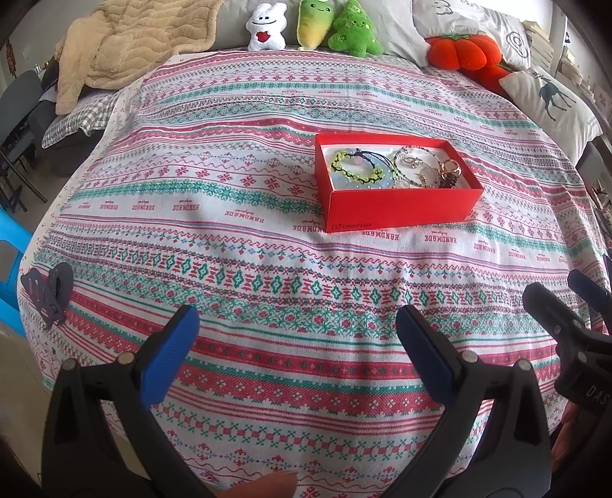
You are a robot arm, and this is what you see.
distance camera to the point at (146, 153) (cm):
28
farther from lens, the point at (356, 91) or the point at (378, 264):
point at (356, 91)
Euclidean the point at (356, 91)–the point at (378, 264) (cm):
34
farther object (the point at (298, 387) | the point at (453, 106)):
point at (453, 106)
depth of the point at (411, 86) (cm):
38
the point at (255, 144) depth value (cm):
28
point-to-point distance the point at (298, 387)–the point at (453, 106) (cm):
55
